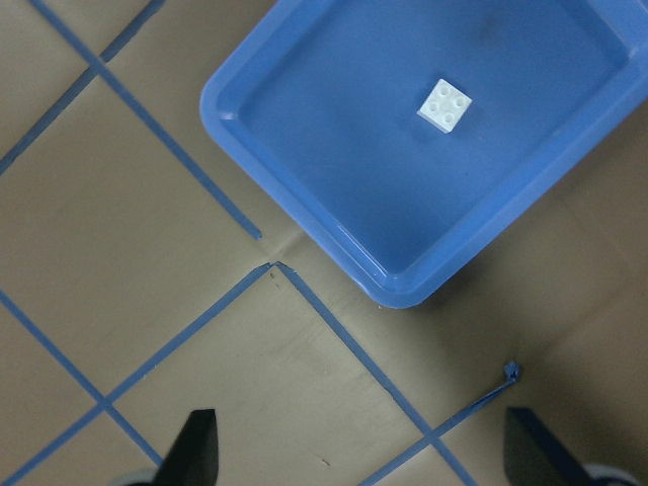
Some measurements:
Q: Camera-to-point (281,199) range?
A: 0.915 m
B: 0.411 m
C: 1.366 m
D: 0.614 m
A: B
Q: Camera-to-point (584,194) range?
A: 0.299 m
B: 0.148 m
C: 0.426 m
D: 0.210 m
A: C
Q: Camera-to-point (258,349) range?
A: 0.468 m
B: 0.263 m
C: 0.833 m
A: A
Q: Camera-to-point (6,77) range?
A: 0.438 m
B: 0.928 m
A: A
